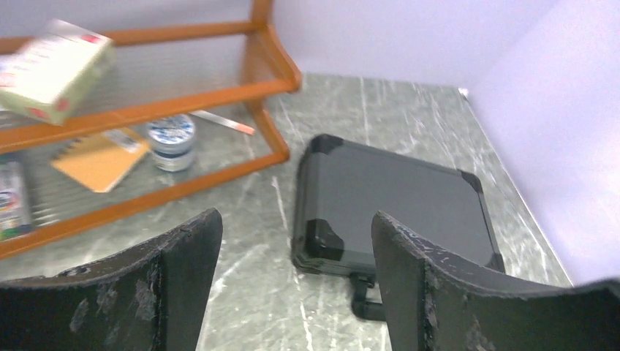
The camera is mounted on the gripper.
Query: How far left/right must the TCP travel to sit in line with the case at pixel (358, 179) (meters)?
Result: It's 0.080 meters right.
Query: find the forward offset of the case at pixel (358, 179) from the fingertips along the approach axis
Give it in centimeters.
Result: About 22.5 centimeters.
